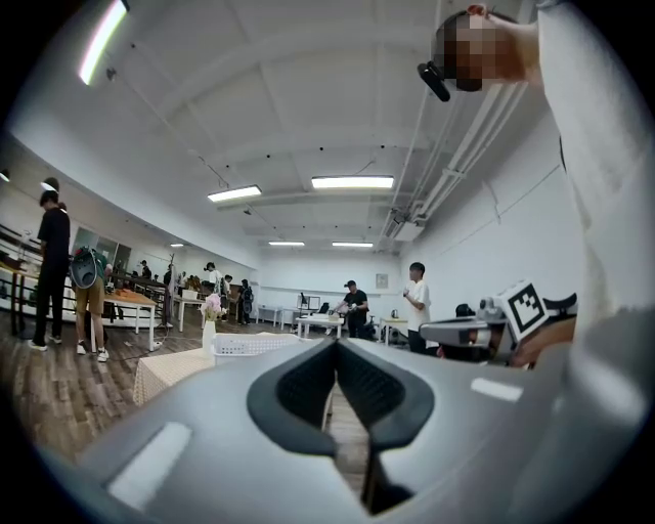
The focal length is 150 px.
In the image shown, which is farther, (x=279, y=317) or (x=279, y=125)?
(x=279, y=317)

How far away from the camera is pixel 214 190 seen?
3.23 m

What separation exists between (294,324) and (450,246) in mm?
5103

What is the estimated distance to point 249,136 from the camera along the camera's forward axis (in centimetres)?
202.1

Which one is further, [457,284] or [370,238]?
[370,238]

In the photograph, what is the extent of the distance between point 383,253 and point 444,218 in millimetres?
2900

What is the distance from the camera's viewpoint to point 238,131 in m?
1.90

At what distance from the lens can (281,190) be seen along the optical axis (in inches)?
134.77

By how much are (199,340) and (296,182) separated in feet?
13.08

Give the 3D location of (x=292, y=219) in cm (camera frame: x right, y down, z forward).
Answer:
(-110.2, -122.0, 437.4)

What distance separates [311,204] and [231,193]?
5.529 ft

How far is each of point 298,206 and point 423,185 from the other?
284.1 centimetres

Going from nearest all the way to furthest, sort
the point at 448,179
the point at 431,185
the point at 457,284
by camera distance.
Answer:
1. the point at 448,179
2. the point at 457,284
3. the point at 431,185

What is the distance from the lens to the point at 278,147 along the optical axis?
7.559 ft

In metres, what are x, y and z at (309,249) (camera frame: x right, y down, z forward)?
(-0.742, -0.435, 5.626)

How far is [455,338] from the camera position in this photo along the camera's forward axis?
0.580 ft

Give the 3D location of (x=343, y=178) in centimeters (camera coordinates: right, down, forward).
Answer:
(18.7, -113.8, 197.4)

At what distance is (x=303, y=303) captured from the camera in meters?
2.96

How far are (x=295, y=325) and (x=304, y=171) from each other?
4.69 meters

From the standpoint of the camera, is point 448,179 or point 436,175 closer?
point 448,179

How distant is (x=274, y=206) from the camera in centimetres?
378.7

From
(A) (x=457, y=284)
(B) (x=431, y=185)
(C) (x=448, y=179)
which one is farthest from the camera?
(B) (x=431, y=185)

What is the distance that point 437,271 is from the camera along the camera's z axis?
2899 mm
